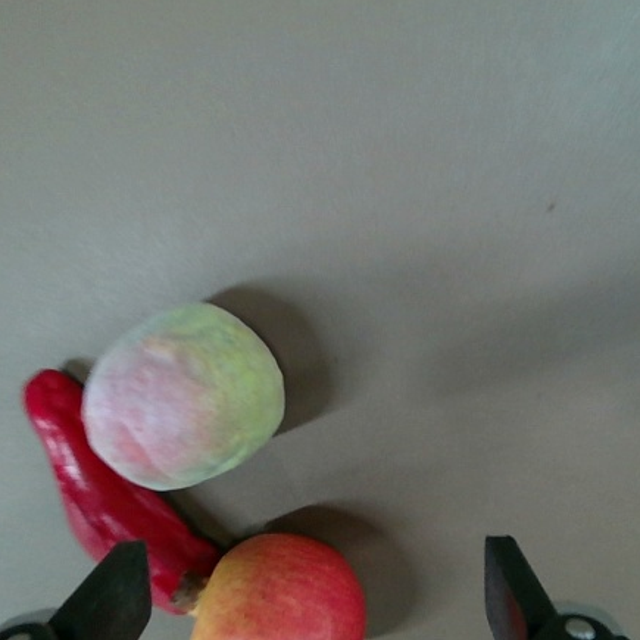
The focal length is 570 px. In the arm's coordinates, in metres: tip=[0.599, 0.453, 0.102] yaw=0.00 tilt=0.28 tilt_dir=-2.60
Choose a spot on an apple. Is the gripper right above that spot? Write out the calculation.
Apple: pixel (278, 612)
Where the gripper would land: (381, 419)
Offset right in the picture ~ -0.031 m
Offset up in the picture ~ -0.063 m
Picture right, in the arm's axes = (cos(yaw), sin(yaw)) = (cos(0.00), sin(0.00)) = (1.000, 0.000)
Picture up, in the arm's axes = (-sin(yaw), cos(yaw)) = (0.000, 1.000)
Move = offset right * picture right + offset up * picture up = -0.031 * (1.000, 0.000) + (-0.063) * (0.000, 1.000) = (-0.031, -0.063) m
New position = tip + move = (0.599, 0.453) + (-0.031, -0.063) = (0.568, 0.390) m
Length of the move = sqrt((-0.031)**2 + (-0.063)**2) = 0.070 m
Lined up (within 0.02 m)? 0.070 >= 0.02, so no
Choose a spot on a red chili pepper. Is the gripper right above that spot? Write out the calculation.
Red chili pepper: pixel (111, 509)
Where the gripper would land: (381, 419)
Offset right in the picture ~ -0.122 m
Offset up in the picture ~ -0.042 m
Picture right, in the arm's axes = (cos(yaw), sin(yaw)) = (cos(0.00), sin(0.00)) = (1.000, 0.000)
Picture up, in the arm's axes = (-sin(yaw), cos(yaw)) = (0.000, 1.000)
Move = offset right * picture right + offset up * picture up = -0.122 * (1.000, 0.000) + (-0.042) * (0.000, 1.000) = (-0.122, -0.042) m
New position = tip + move = (0.599, 0.453) + (-0.122, -0.042) = (0.477, 0.411) m
Length of the move = sqrt((-0.122)**2 + (-0.042)**2) = 0.129 m
Lined up (within 0.02 m)? 0.129 >= 0.02, so no
